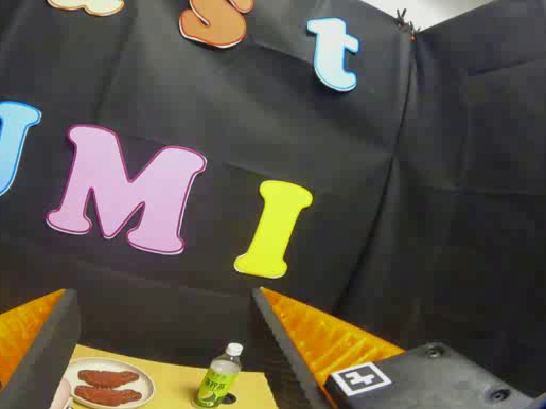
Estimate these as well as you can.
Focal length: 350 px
- larger camera distance pixel column 93, row 135 or pixel column 345, row 378: pixel column 93, row 135
- larger camera distance pixel column 168, row 392 or pixel column 276, row 232: pixel column 276, row 232
- pixel column 281, row 7 distance from lens (cm): 89.1
- viewer distance to pixel column 138, row 320 (cm): 81.8
- depth reading for pixel column 189, row 250 (cm): 85.6
- dist pixel column 345, row 378 to pixel column 168, row 392 (cm): 73.1
